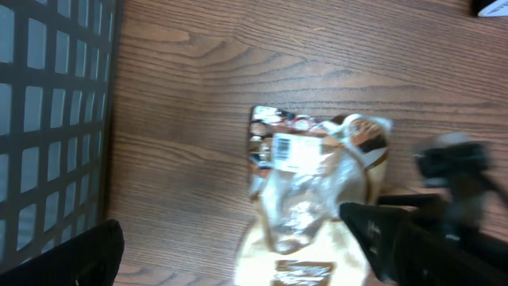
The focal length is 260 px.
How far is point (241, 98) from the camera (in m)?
0.29
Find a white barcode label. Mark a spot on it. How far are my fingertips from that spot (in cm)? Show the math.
Where the fingertips would meet: pixel (252, 235), depth: about 9.5 cm
White barcode label: pixel (295, 148), depth: about 29.2 cm
Ahead = object depth - fingertip depth = 29.2 - 9.5 = 19.7 cm
Right of the fingertips: about 4.6 cm
Down from the fingertips: about -2.9 cm
Distance = sqrt(ahead^2 + right^2 + down^2) = sqrt(19.7^2 + 4.6^2 + (-2.9)^2) = 20.4 cm
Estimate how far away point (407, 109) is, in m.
0.30
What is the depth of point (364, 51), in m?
0.29
